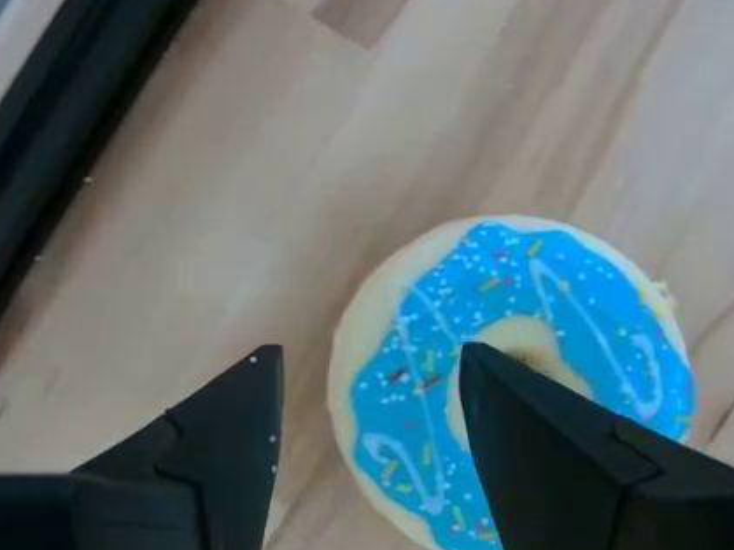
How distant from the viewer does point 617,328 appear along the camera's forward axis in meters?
0.121

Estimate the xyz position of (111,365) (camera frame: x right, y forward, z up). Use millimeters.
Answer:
(-67, 145, -24)

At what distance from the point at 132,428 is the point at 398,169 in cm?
9.8

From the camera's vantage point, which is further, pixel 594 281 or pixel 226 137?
pixel 226 137

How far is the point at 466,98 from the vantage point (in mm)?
150

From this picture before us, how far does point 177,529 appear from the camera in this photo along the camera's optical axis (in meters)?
0.051

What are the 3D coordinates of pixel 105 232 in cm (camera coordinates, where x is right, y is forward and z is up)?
(-6.9, 14.4, 1.1)

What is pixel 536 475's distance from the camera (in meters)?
0.078

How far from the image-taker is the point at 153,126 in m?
0.145

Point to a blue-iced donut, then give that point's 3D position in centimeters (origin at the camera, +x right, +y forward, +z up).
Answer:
(577, 312), at (4.3, 12.1, -0.8)

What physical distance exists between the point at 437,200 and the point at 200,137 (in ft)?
0.210

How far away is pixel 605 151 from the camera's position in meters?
0.152

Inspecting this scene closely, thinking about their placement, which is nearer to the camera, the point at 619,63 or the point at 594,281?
the point at 594,281

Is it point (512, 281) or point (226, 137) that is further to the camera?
point (226, 137)

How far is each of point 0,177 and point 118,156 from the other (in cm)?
2.8

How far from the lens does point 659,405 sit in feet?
0.397

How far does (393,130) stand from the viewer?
14.9cm

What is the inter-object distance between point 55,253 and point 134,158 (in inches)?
1.28
